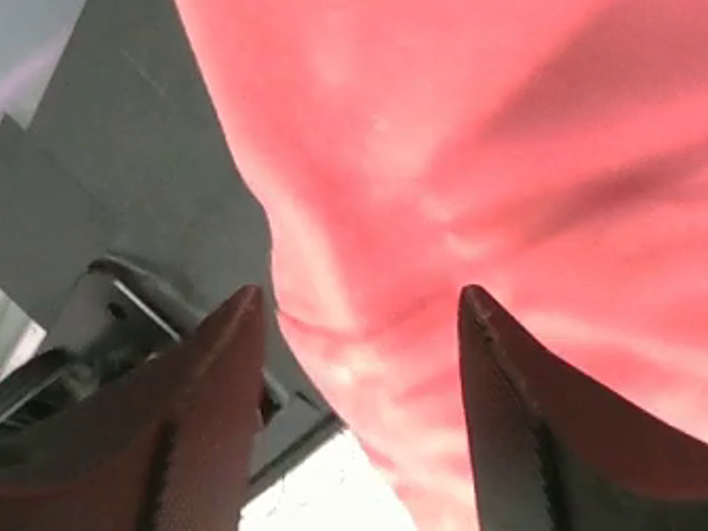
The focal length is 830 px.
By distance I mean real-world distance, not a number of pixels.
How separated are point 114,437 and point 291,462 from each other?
6.96 inches

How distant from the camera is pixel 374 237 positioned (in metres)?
0.186

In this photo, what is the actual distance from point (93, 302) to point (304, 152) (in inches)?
4.23

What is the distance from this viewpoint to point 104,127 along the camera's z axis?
0.704 ft

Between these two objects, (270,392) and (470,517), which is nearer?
(470,517)

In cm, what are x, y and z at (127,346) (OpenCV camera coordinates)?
(-6.9, 2.4, 25.6)

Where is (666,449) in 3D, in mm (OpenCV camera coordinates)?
(28, 17, 76)

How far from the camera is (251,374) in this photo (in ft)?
0.449

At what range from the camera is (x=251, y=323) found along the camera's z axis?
13.4 cm

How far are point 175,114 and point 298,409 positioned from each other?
0.092 m

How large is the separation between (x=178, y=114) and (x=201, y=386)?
118 millimetres

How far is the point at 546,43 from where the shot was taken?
15.1 centimetres

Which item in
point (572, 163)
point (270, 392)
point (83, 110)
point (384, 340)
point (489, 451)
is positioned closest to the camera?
point (489, 451)

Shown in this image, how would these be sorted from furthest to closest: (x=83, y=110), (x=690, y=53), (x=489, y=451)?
(x=83, y=110) > (x=690, y=53) > (x=489, y=451)

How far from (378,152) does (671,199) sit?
0.060 meters

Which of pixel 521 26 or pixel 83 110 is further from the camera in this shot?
pixel 83 110

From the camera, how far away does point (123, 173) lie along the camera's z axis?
0.221 m

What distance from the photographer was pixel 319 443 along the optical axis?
244 mm

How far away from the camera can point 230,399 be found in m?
0.116

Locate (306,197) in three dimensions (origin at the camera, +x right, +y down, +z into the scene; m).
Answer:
(-0.010, -0.015, 0.179)

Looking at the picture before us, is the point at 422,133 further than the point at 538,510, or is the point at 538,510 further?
the point at 422,133

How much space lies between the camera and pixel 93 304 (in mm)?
253

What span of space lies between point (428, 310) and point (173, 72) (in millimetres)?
82
